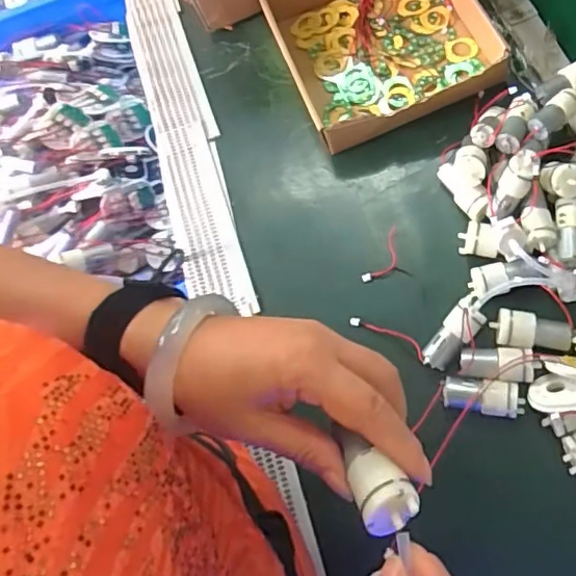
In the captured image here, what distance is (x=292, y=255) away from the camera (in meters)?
0.574

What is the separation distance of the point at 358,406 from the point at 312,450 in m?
0.036

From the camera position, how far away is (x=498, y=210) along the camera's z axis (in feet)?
1.620

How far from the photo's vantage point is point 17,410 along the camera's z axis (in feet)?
0.775

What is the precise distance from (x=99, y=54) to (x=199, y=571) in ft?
2.539

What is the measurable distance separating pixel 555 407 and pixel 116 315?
32.2 centimetres

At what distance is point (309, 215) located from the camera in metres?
0.583

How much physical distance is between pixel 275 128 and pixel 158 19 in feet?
0.736

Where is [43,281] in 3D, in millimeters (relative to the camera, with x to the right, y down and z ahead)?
(-130, -9, 360)

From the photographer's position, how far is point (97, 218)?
0.722 m

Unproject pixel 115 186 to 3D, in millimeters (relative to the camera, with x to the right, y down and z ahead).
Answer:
(-191, -123, 711)

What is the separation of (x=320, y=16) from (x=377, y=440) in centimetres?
51.4

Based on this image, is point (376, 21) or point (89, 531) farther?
point (376, 21)

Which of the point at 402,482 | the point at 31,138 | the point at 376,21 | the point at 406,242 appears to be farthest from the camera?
the point at 31,138

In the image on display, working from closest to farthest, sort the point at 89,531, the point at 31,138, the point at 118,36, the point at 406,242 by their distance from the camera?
the point at 89,531 → the point at 406,242 → the point at 31,138 → the point at 118,36

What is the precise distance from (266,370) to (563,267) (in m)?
0.297

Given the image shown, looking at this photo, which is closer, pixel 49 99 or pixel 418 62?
pixel 418 62

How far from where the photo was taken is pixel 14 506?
225 mm

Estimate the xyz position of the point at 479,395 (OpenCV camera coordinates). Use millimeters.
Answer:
(157, 85, 478)

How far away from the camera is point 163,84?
2.215ft

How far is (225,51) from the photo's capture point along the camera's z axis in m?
0.664

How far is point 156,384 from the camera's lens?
32.5cm

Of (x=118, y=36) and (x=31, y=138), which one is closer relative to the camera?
(x=31, y=138)
